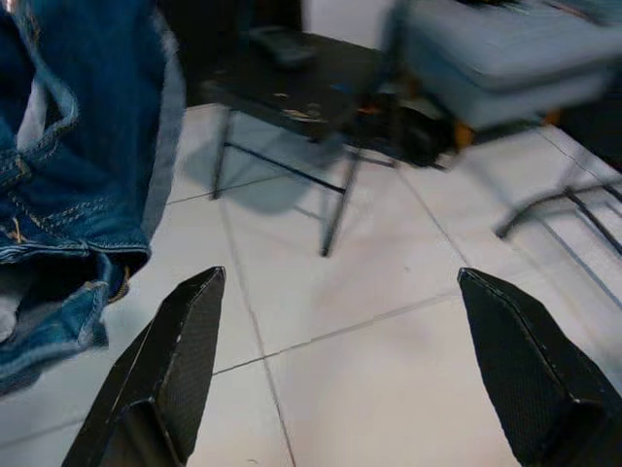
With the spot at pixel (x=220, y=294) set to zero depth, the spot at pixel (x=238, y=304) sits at 860 millimeters.
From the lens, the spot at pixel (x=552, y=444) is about 71 millimeters away.
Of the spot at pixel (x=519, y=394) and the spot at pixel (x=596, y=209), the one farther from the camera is the spot at pixel (x=596, y=209).
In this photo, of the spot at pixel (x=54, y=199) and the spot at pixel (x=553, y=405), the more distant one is the spot at pixel (x=54, y=199).
